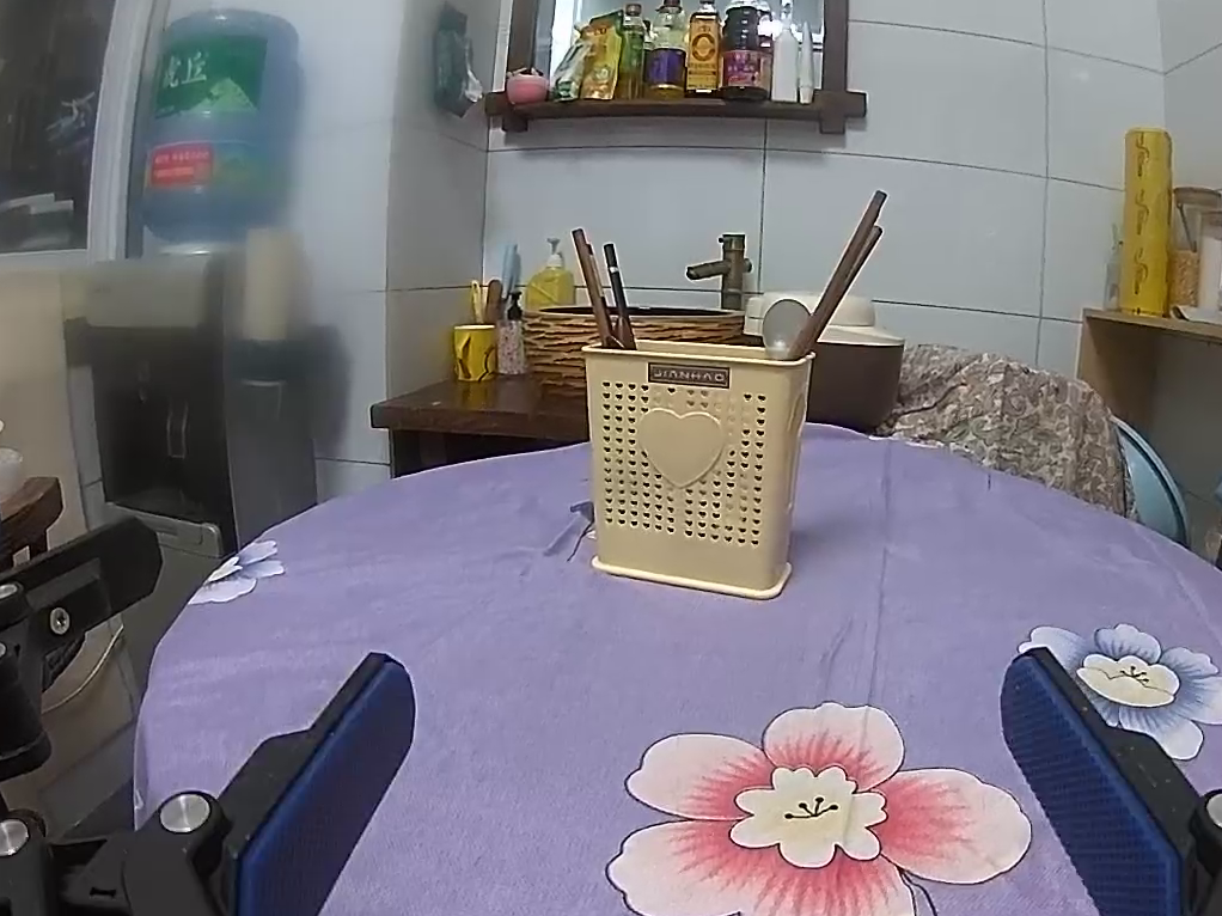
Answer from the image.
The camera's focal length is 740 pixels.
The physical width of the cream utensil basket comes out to 13.4 centimeters.
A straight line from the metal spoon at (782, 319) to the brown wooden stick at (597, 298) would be 12.7 centimeters long.
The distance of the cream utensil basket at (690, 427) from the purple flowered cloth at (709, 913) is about 29.5 centimeters.
